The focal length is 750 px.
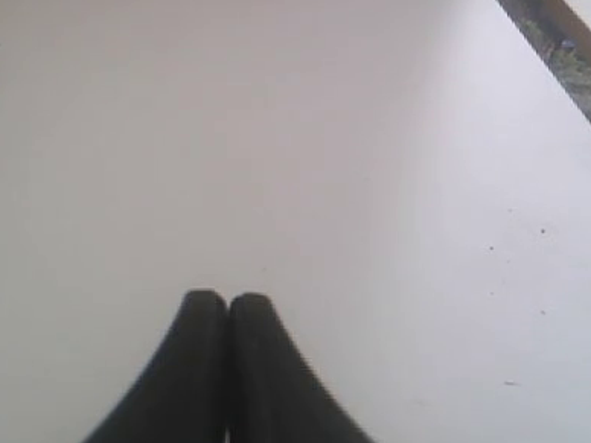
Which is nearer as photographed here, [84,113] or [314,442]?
[314,442]

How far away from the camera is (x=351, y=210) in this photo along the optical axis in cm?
41.6

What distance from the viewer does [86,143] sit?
43.4 cm

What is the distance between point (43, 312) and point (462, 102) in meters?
0.32

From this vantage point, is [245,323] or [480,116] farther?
[480,116]

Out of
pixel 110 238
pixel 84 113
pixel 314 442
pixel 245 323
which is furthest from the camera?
pixel 84 113

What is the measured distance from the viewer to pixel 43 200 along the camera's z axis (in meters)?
0.39

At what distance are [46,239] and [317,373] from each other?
0.15 metres

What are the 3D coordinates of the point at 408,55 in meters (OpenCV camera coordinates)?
(0.086, -0.126, 0.571)

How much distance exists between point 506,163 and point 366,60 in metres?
0.14

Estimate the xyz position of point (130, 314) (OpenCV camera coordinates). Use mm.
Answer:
(-74, 42, 338)

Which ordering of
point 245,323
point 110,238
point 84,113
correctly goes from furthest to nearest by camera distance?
point 84,113, point 110,238, point 245,323

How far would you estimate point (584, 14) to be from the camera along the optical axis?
2.353 feet

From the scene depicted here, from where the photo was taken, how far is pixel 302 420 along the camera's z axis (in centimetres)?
8.3

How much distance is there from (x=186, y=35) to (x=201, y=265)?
250mm

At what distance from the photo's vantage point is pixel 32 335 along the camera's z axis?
32.2cm

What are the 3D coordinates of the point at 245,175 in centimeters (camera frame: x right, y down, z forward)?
(-2.8, -2.6, 42.9)

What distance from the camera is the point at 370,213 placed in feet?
1.36

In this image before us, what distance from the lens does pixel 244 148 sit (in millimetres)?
450

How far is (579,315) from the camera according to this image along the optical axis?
0.38 m

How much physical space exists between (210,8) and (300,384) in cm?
54.6

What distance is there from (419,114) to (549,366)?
0.674 ft

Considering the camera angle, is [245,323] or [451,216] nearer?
[245,323]
